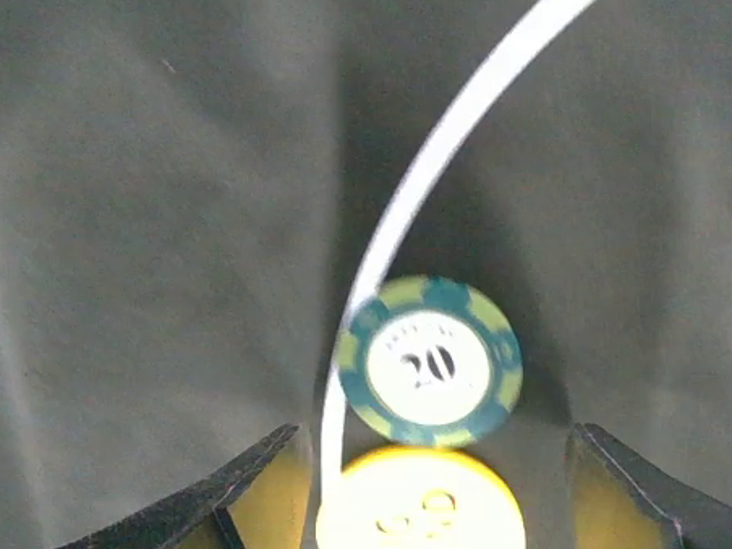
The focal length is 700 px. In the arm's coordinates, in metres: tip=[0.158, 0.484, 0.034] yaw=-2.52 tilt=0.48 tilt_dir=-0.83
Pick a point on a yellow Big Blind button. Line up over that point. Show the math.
Yellow Big Blind button: pixel (418, 525)
Going straight down, the gripper lands at: (440, 415)
Error right in the image ≈ -0.006 m
Error up in the image ≈ -0.030 m
Image right, in the arm's axes = (cos(yaw), sin(yaw)) = (cos(-2.52), sin(-2.52)) = (-0.813, -0.582)
Image up, in the arm's axes = (-sin(yaw), cos(yaw)) = (0.582, -0.813)
Move = error right × image right + error up × image up = -0.006 × (-0.813, -0.582) + (-0.030) × (0.582, -0.813) = (-0.013, 0.028) m
Target = tip + move = (0.158, 0.484) + (-0.013, 0.028) = (0.145, 0.512) m
Distance to move = √((-0.013)² + 0.028²) = 0.031 m
Lined up before moving (within 0.02 m)? 0.031 ≥ 0.02, so no
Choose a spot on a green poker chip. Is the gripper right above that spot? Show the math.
Green poker chip: pixel (428, 350)
Going straight down, the gripper lands at: (440, 415)
Error right in the image ≈ -0.003 m
Error up in the image ≈ 0.017 m
Image right, in the arm's axes = (cos(yaw), sin(yaw)) = (cos(-2.52), sin(-2.52)) = (-0.813, -0.582)
Image up, in the arm's axes = (-sin(yaw), cos(yaw)) = (0.582, -0.813)
Move = error right × image right + error up × image up = -0.003 × (-0.813, -0.582) + 0.017 × (0.582, -0.813) = (0.012, -0.012) m
Target = tip + move = (0.158, 0.484) + (0.012, -0.012) = (0.170, 0.472) m
Distance to move = √(0.012² + (-0.012)²) = 0.017 m
Lined up (within 0.02 m)? 0.017 < 0.02, so yes
